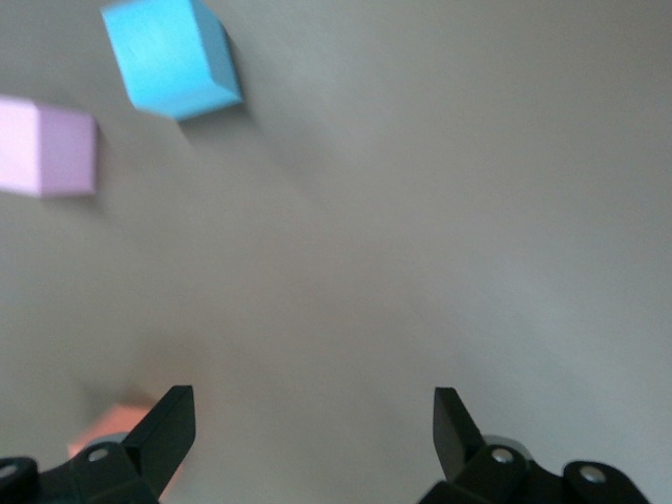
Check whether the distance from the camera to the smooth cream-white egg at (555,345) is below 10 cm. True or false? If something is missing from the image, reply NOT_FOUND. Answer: NOT_FOUND
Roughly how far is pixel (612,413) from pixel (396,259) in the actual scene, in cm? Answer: 23.0 cm
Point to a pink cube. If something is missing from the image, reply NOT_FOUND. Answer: (43,145)
